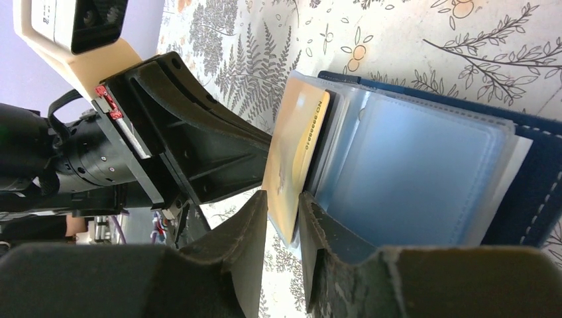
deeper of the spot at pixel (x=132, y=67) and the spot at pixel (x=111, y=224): The spot at pixel (x=111, y=224)
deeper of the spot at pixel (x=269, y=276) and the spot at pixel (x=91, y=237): The spot at pixel (x=91, y=237)
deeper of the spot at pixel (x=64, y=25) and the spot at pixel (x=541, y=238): The spot at pixel (x=64, y=25)
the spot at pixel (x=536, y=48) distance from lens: 10.9 centimeters
